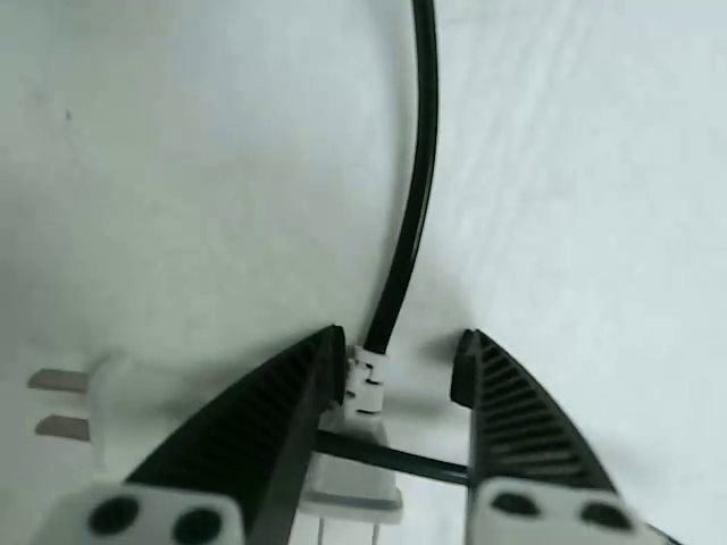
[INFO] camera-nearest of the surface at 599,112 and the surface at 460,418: The surface at 599,112.
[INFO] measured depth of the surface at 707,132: 5.3 inches.
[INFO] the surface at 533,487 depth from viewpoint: 3.1 inches.
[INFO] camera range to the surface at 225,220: 5.4 inches.
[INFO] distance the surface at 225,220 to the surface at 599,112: 3.9 inches.
